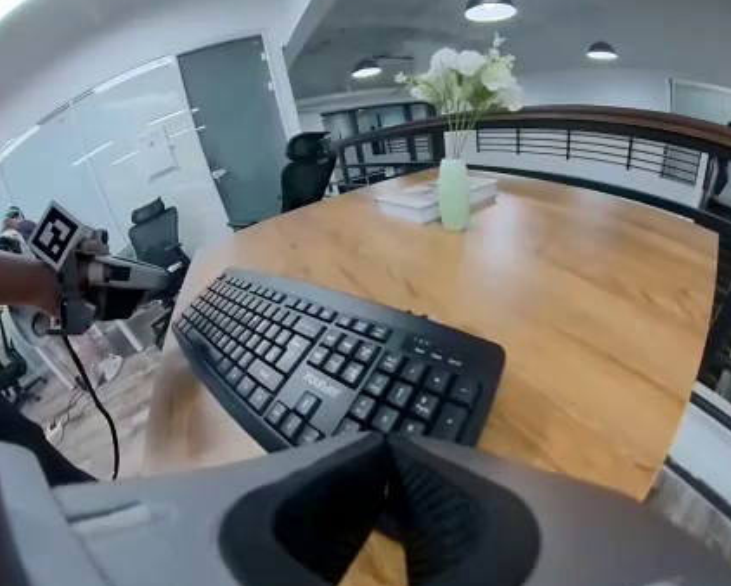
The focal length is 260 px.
Depth to the point at [518, 77], please. Report lengths in meters. about 4.351 m
Looking at this photo, what's the depth of the keyboard at pixel [331, 359]? Report lengths in meters. about 0.210 m
Give the depth of the point at [534, 396] relative to the camera. Report lengths in meters. about 0.177 m
